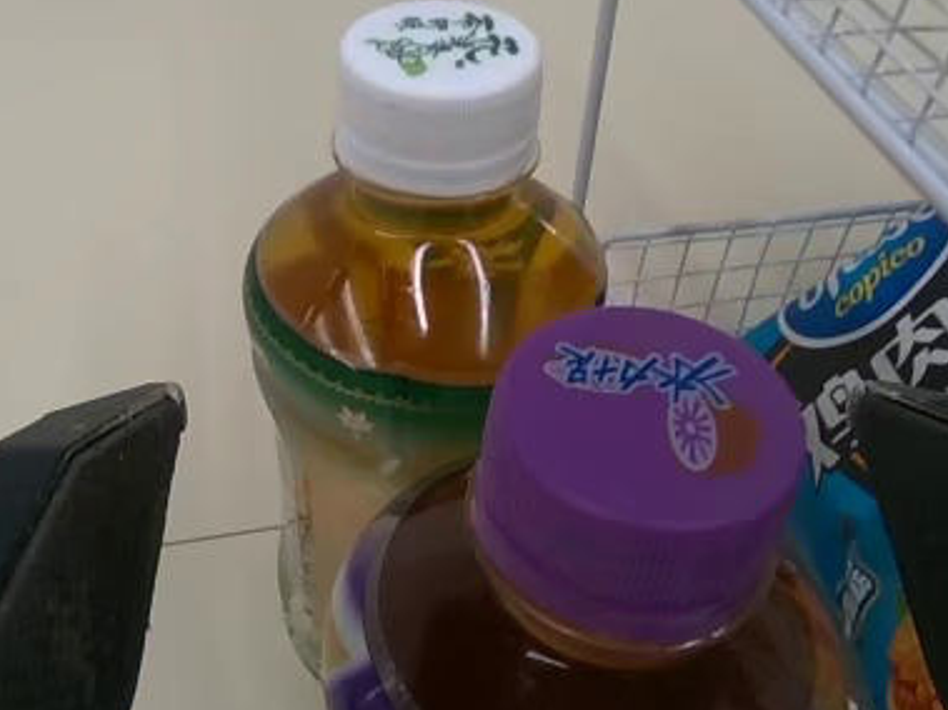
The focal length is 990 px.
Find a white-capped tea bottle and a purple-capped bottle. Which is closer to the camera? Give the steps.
White-capped tea bottle: pixel (431, 196), depth ≈ 14.2 cm
Purple-capped bottle: pixel (631, 471), depth ≈ 7.9 cm
Depths: 7.9 < 14.2
Closer: purple-capped bottle
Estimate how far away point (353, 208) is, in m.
0.155
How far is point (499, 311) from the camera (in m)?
0.148
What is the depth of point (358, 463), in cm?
15.9
